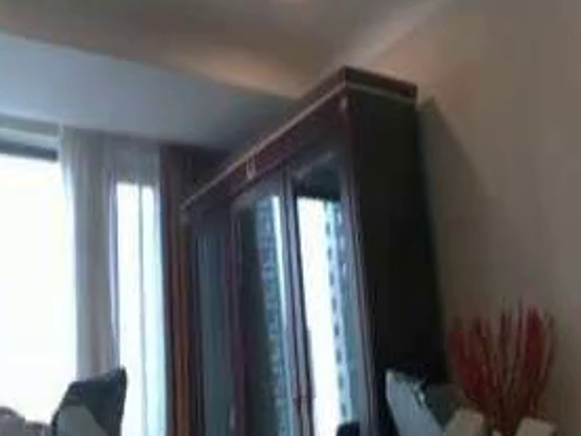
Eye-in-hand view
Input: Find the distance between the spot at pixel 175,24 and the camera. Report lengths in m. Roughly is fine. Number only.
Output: 3.3
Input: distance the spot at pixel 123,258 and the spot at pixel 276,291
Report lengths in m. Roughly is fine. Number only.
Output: 1.2
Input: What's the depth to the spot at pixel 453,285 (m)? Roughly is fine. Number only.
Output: 2.9
